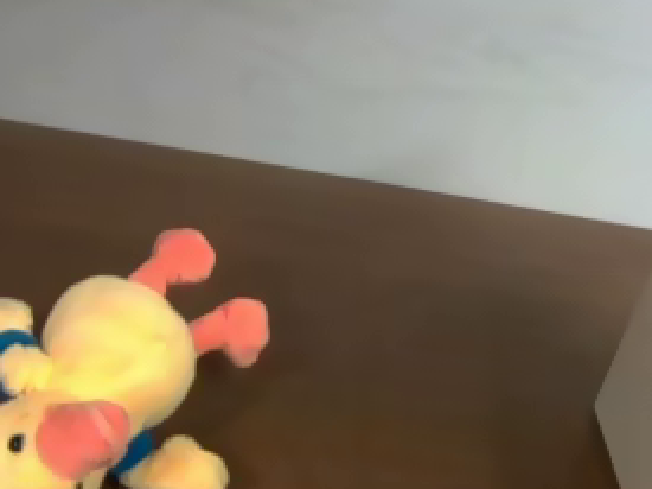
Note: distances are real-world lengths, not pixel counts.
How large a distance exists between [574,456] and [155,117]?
413mm

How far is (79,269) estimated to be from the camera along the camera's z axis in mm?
454

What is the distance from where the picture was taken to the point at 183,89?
60.9cm

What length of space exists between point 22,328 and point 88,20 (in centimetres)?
34.3

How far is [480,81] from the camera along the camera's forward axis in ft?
1.941

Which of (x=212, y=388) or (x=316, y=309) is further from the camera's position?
(x=316, y=309)

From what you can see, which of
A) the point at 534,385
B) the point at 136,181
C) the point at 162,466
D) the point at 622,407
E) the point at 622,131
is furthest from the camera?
the point at 622,131

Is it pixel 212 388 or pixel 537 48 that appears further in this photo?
pixel 537 48

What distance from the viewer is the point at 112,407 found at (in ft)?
0.902

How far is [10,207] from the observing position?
505 millimetres

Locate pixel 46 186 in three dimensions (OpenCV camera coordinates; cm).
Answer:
(-18.5, -3.7, 53.5)

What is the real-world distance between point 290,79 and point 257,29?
4.3cm

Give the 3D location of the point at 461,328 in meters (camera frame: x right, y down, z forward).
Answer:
(0.082, 0.051, 0.455)

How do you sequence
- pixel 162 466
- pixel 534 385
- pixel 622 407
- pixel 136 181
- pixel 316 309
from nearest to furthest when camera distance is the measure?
pixel 162 466 → pixel 622 407 → pixel 534 385 → pixel 316 309 → pixel 136 181

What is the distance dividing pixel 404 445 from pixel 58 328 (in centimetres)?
16.2

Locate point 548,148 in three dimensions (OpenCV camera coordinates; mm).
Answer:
(179, -76, 611)

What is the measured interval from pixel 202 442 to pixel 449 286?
0.216m

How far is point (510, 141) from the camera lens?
0.612 m

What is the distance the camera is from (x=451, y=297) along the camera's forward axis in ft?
1.599

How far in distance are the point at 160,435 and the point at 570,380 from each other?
0.744 feet

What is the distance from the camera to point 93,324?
1.009 ft

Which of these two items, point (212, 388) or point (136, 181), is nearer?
point (212, 388)

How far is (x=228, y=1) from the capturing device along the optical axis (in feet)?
1.897
